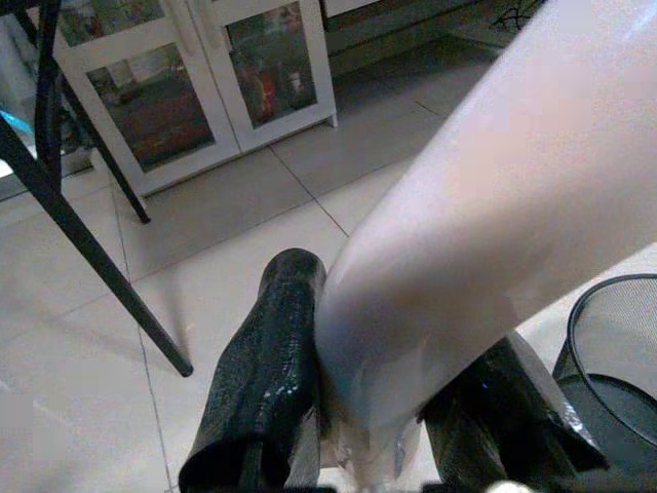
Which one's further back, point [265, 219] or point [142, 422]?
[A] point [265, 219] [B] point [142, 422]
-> A
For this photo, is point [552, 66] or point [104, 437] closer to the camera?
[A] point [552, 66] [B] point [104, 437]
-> A
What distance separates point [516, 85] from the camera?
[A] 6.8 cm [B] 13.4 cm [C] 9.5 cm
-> A
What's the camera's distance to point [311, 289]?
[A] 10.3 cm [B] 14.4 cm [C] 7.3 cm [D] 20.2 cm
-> C
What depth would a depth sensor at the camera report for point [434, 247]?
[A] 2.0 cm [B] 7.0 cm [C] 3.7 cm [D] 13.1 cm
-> B
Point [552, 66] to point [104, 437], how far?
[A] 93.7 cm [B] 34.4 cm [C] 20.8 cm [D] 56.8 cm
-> A
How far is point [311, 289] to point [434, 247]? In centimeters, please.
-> 2.2 cm
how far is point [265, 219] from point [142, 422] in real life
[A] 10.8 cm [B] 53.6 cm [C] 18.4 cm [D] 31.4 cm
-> B
